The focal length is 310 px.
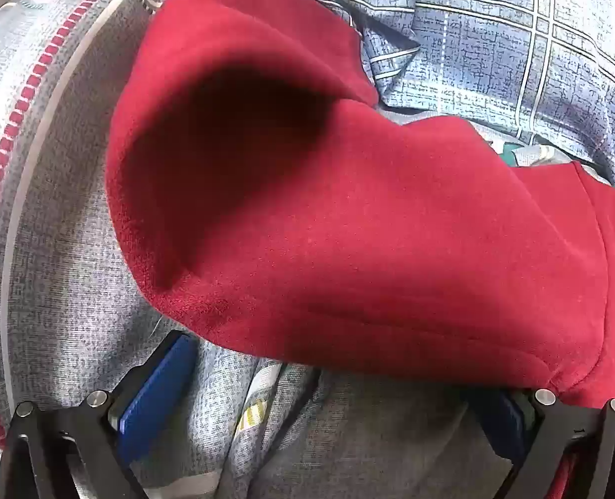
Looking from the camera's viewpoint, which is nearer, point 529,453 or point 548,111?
point 529,453

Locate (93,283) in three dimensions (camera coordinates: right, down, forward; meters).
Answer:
(-0.062, 0.010, 0.075)

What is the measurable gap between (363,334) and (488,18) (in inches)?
9.70

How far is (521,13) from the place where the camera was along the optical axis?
140 mm

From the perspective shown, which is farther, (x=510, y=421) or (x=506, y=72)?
(x=506, y=72)

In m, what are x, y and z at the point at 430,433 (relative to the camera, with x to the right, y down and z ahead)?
(0.039, 0.059, 0.082)

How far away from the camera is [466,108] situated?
20.8 centimetres

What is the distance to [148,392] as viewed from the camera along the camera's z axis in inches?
2.87

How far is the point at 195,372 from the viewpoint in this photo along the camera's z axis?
10.1 centimetres

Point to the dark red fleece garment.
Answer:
(316, 212)

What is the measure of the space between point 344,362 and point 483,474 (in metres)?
0.070

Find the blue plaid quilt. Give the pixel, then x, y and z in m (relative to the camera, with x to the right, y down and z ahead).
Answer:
[540,29], at (0.177, -0.168, 0.139)

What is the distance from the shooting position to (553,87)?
0.528ft

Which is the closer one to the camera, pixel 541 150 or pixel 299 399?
pixel 299 399

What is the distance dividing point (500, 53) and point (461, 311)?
223 millimetres

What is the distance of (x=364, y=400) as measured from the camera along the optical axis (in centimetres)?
8.9

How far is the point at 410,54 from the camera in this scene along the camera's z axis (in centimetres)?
20.0

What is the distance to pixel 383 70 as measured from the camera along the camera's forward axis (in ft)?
0.676
